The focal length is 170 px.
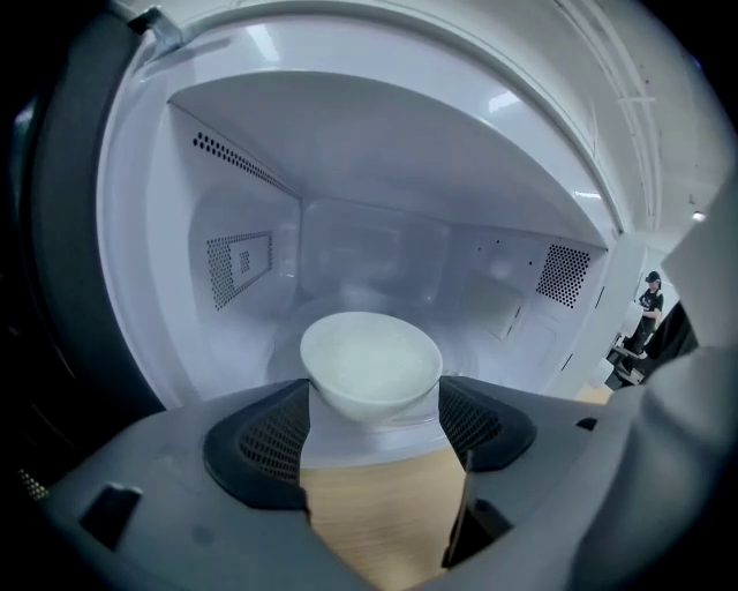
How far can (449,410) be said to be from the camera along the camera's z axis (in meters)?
0.075

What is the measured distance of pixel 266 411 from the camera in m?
0.053

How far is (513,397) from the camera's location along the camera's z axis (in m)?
0.050

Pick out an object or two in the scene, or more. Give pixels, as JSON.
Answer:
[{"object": "white bowl", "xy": [373, 359]}]

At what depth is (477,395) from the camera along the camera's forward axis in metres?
0.060

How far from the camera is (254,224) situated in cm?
15.3
